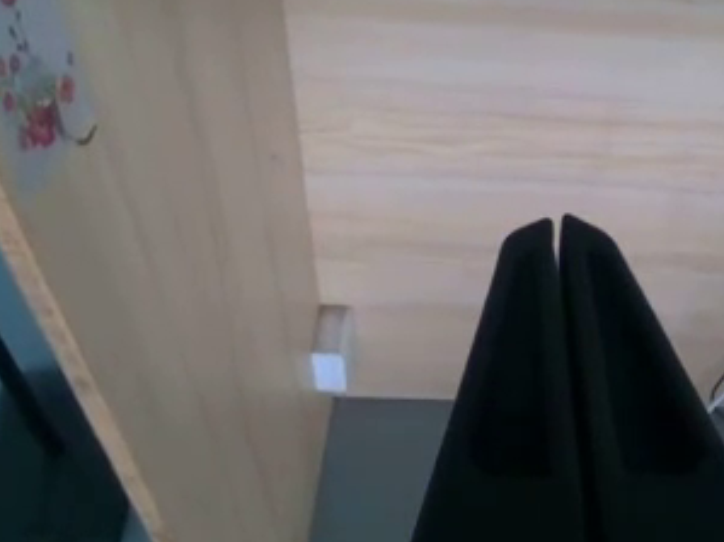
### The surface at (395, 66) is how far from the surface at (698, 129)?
323 mm

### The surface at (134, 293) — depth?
470 mm

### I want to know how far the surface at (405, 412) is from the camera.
1144 mm

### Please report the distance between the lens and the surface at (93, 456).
1102 mm

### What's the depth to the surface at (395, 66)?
790 mm

